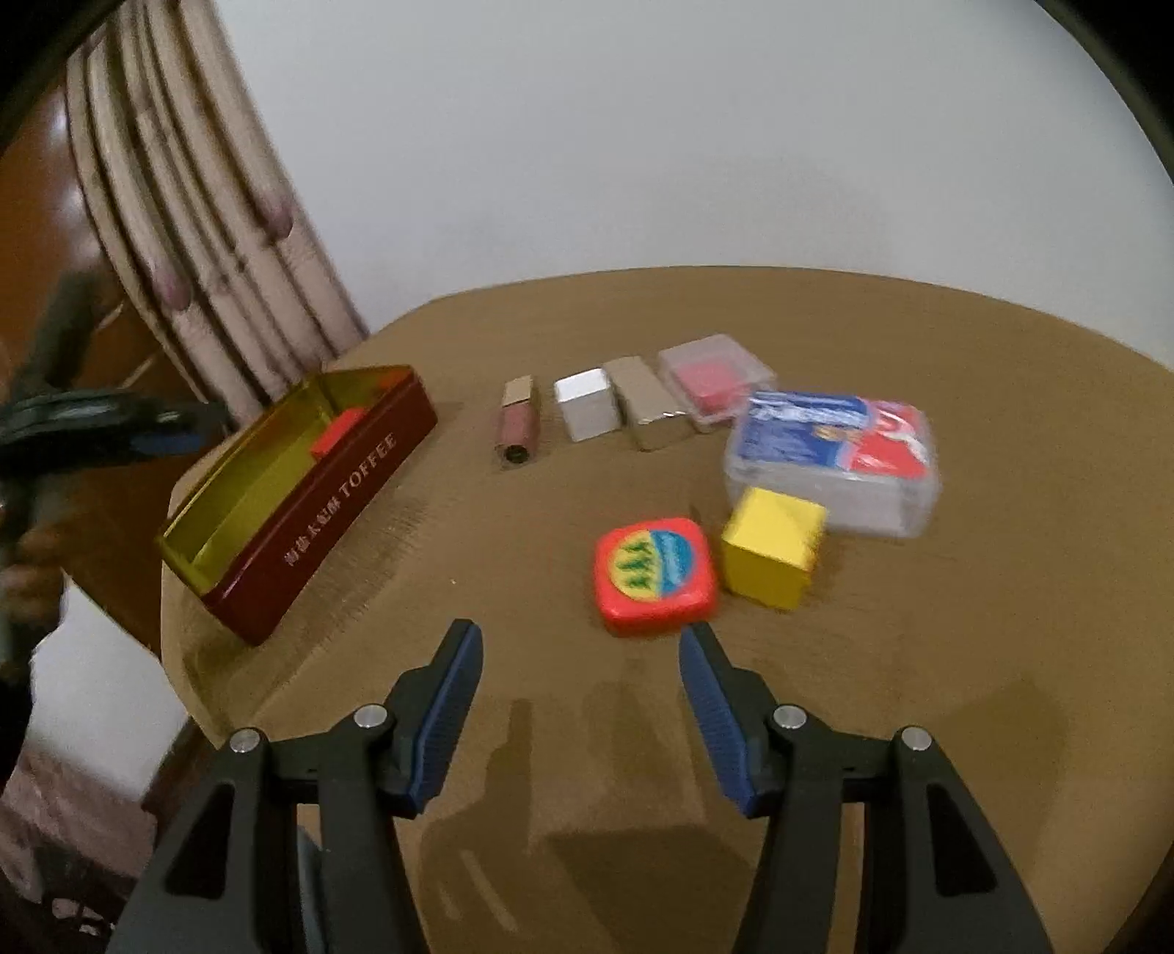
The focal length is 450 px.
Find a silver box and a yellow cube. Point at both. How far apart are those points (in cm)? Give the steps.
Silver box: pixel (588, 404), depth ≈ 24.6 cm
Yellow cube: pixel (771, 558), depth ≈ 14.2 cm
Gap across the image ≈ 9.6 cm
Depth gap = 24.6 - 14.2 = 10.4 cm
Total distance = sqrt(gap across the image^2 + depth gap^2) = sqrt(9.6^2 + 10.4^2) = 14.2 cm
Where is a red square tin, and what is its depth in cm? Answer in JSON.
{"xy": [655, 574], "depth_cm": 16.4}
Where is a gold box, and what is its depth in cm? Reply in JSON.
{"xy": [650, 415], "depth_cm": 22.7}
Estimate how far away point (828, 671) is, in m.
0.132
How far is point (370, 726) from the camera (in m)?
0.070
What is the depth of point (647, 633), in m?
0.166
